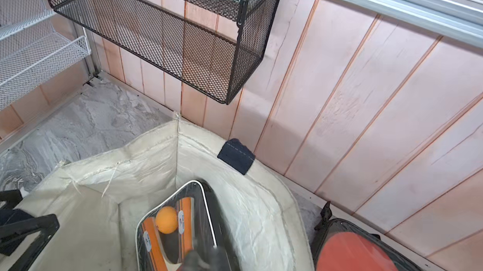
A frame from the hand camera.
Operator: If the gripper and the orange ball at <166, 220> were listed in the camera's left-to-right order, would the orange ball at <166, 220> come last?
Robot: No
Operator: Would the right arm have the shorter reach to the orange ball at <166, 220>, if arms stood at the photo's left and right edges?
Robot: No
